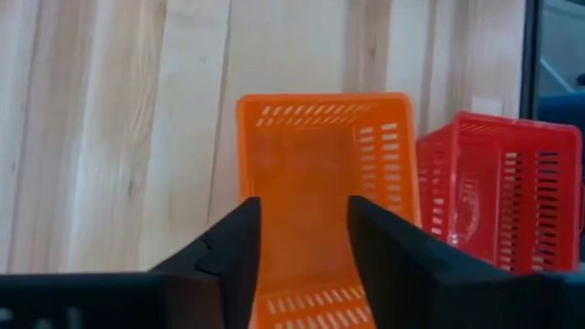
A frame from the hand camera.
Is the robot's tool lined up with the orange basket @ (327, 144), allowing 1.9 centimeters of error?
Answer: no
Compute the distance along the gripper's forward axis from the finger tips to the orange basket @ (327, 144).
Answer: 14.2 centimeters
Give me the depth of the red basket @ (499, 164).
Answer: 28.5 centimeters
Horizontal alignment with the red basket @ (499, 164) requires moving which way, left or right?
Answer: right
